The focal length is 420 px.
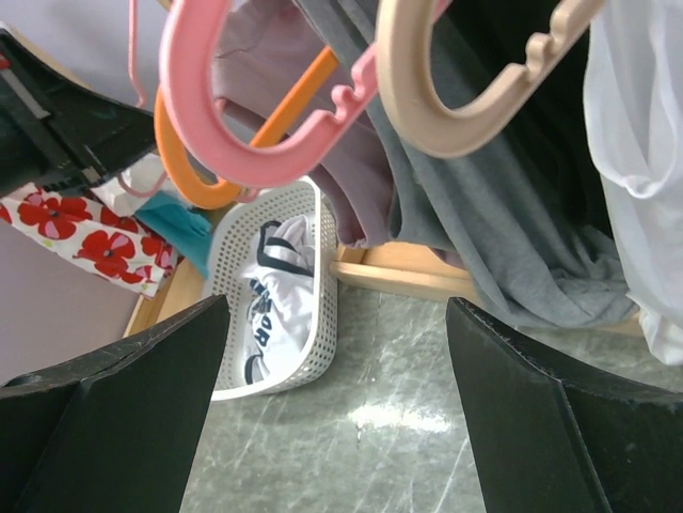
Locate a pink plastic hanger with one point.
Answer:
(264, 167)

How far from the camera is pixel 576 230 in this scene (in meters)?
0.41

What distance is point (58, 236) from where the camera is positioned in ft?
1.52

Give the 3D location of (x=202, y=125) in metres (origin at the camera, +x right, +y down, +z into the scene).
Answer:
(-0.049, -0.043, 0.140)

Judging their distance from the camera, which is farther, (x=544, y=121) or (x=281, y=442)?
(x=281, y=442)

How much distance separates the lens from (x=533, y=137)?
0.952 feet

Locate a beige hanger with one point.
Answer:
(480, 102)

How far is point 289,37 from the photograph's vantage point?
307 mm

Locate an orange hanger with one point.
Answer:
[197,182]

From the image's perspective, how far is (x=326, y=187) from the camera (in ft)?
1.12

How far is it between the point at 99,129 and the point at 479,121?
265mm

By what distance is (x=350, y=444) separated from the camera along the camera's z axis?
523 millimetres

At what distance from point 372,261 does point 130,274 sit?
0.33 meters

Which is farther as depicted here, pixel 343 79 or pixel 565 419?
pixel 343 79

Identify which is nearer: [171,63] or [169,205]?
[171,63]

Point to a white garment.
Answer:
(640, 128)

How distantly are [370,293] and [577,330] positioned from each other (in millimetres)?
276

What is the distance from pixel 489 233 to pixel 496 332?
29.1 cm

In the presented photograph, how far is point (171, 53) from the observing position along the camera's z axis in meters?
0.13

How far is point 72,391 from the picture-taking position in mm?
69

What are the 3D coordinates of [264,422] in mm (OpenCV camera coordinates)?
(-124, 245, 609)
